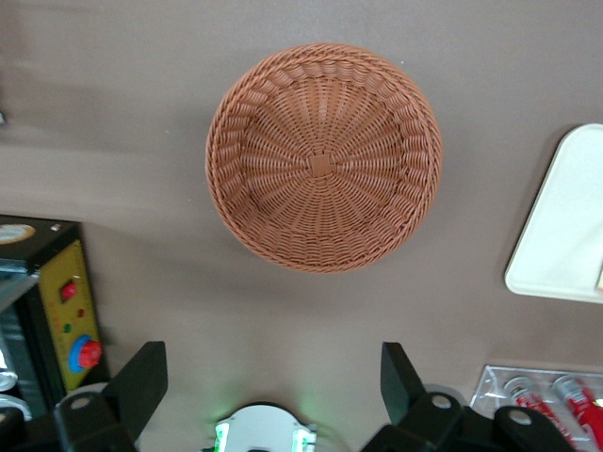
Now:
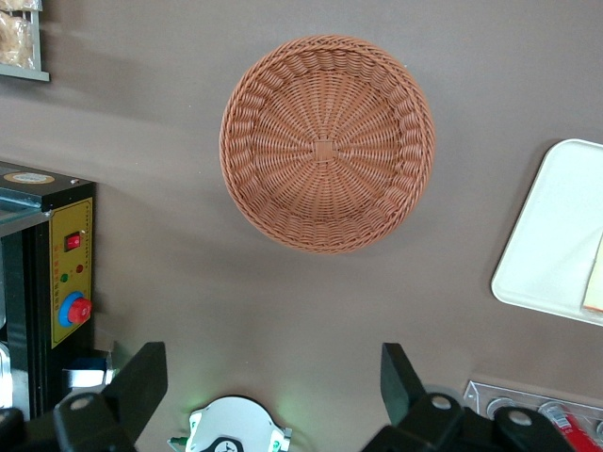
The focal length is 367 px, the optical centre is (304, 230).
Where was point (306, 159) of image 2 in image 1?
[303, 177]
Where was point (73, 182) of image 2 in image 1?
[54, 229]
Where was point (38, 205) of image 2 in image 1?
[23, 270]
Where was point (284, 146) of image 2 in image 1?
[276, 165]
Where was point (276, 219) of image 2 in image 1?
[278, 242]
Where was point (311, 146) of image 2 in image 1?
[306, 163]
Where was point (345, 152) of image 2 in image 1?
[344, 164]
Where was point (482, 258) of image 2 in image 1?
[495, 253]
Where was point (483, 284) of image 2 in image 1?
[497, 277]
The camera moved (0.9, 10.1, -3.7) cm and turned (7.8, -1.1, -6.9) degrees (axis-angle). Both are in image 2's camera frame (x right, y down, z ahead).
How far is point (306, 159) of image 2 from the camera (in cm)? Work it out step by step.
Match in image 1: (303, 177)
Lens distortion: small
With the camera's turn undone = (303, 177) rotated by (-7.8, 1.1, 6.9) degrees = (313, 228)
Shift in y = 228 - 159 = 69 px
Pixels from centre = 228 - 230 = -2 px
Depth = (focal length * move down - pixels from centre * move ahead) / shift = (367 * 10.1 - (-2) * (-3.7)) / 69 = (3706.7 - 7.4) / 69 = 3699.3 / 69 = 53.6 cm
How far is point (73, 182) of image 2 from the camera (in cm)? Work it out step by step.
Match in image 1: (54, 229)
Lens distortion: small
With the camera's turn undone = (54, 229) rotated by (-7.8, 1.1, 6.9) degrees = (62, 249)
Shift in y = 249 - 182 = 67 px
Pixels from centre = 249 - 230 = 19 px
Depth = (focal length * move down - pixels from centre * move ahead) / shift = (367 * 10.1 - 19 * (-3.7)) / 67 = (3706.7 - (-70.3)) / 67 = 3777 / 67 = 56.4 cm
